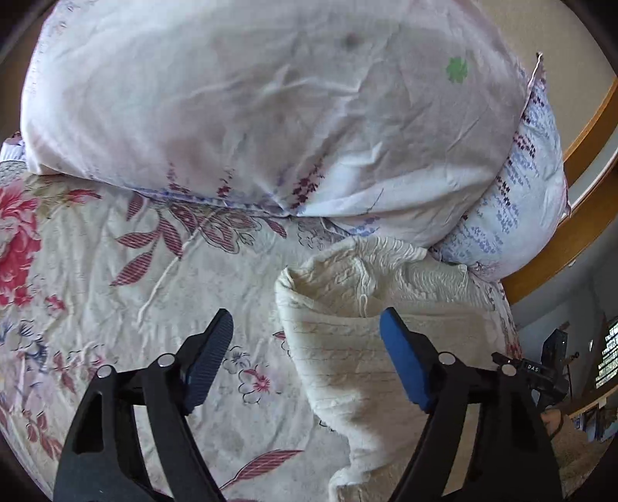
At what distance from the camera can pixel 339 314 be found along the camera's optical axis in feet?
0.64

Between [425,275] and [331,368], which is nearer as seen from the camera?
[331,368]

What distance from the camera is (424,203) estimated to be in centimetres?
20.0

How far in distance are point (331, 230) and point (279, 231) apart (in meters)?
0.07

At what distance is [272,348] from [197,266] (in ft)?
0.26

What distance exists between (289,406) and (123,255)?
0.16 meters

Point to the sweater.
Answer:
(348, 367)

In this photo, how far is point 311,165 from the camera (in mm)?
165

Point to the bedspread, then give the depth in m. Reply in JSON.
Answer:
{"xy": [135, 309], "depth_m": 0.123}

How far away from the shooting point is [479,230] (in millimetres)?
323

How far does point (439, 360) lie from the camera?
70 millimetres

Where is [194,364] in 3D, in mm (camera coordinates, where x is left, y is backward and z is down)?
(40, -70, 39)

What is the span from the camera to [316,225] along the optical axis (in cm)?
25.2

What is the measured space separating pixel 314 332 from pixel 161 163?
15.5 centimetres

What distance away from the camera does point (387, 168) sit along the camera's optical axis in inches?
6.74

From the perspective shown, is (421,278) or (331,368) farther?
(421,278)

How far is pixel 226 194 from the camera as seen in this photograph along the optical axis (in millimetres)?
178

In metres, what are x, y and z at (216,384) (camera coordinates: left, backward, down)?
(0.058, -0.126, 0.084)

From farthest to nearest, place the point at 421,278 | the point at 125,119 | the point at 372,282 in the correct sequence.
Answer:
the point at 421,278
the point at 372,282
the point at 125,119
